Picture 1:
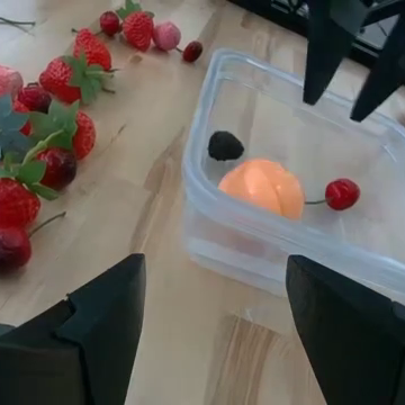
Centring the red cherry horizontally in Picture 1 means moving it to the left.
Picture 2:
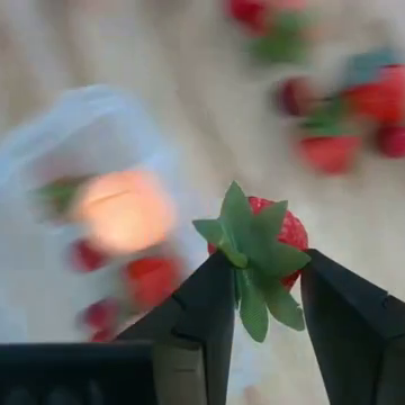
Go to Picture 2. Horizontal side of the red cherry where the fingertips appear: right
